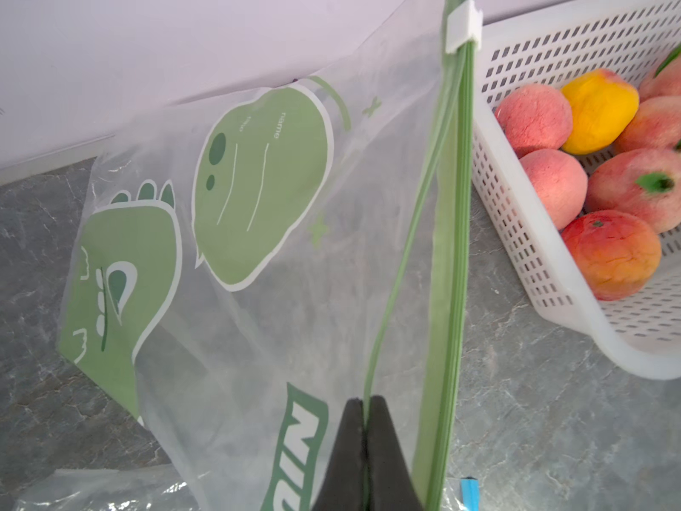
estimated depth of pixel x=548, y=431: 0.24 meters.
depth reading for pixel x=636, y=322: 0.20 meters.
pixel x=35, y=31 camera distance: 0.26 meters.
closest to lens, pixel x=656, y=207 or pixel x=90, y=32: Pixel x=656, y=207.
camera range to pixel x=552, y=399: 0.25 meters.
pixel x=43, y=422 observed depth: 0.26 meters.
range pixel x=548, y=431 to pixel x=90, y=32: 0.53 meters.
